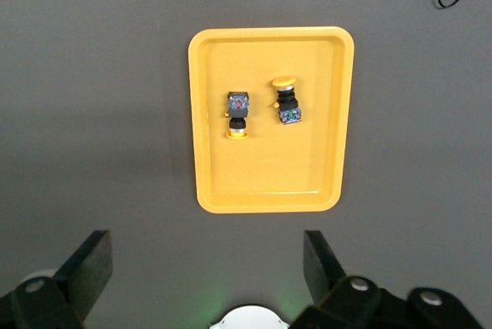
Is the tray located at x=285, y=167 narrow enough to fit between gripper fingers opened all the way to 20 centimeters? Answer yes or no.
no
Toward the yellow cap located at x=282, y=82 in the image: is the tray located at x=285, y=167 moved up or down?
up
